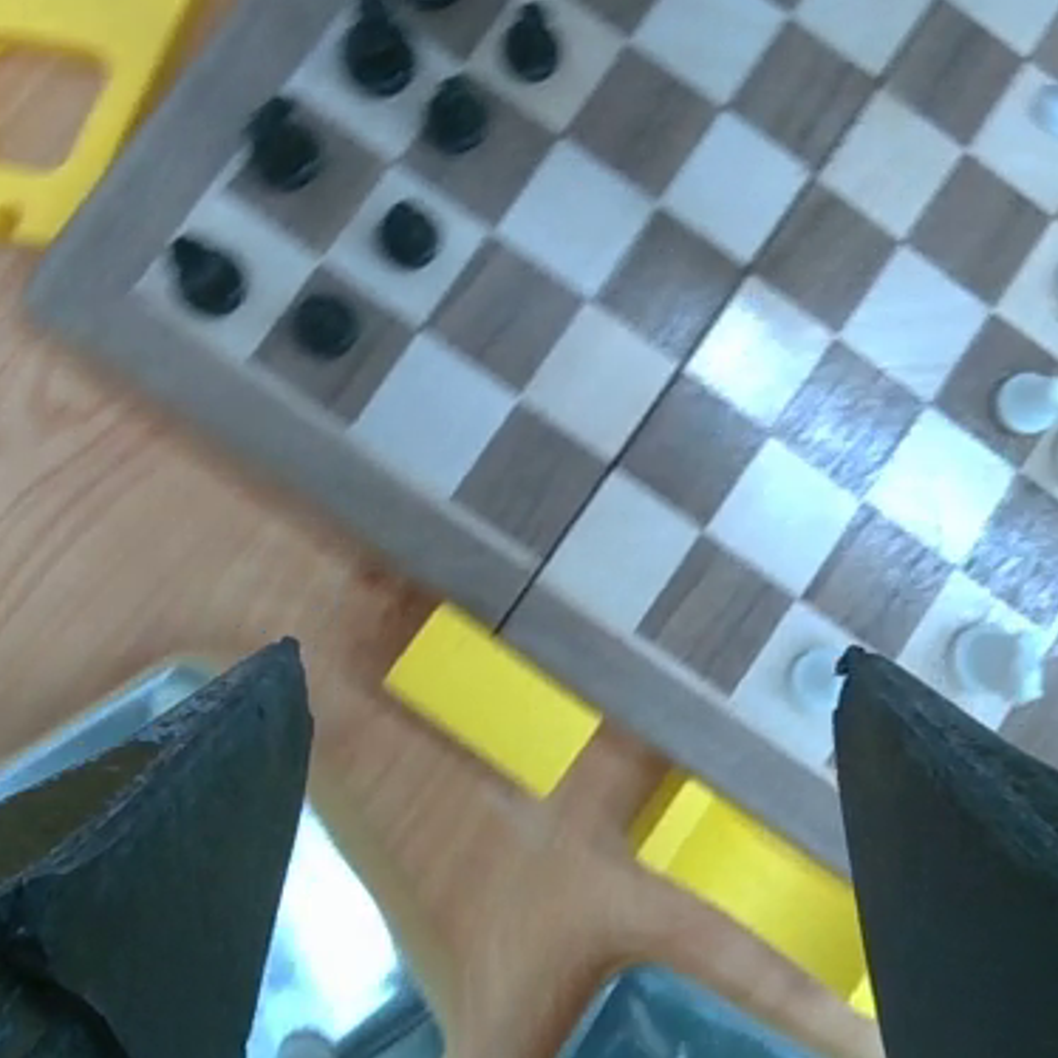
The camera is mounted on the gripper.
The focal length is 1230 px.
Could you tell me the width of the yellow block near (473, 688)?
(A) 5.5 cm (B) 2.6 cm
B
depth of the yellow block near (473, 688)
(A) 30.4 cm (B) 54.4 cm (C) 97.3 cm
A
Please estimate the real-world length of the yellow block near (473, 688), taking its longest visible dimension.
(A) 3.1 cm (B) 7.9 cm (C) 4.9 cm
C
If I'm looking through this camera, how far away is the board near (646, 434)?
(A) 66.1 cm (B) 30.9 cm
B
